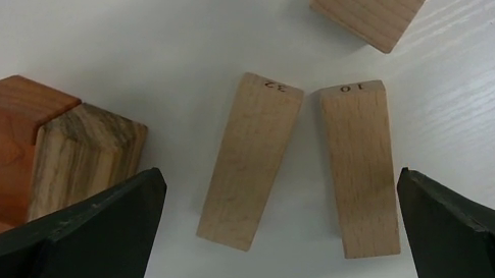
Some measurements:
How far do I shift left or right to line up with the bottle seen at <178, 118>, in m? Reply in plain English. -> I can't spot any bottle.
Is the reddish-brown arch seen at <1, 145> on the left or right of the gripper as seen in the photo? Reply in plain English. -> Left, no doubt.
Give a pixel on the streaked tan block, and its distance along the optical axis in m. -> <85, 160>, 0.146 m
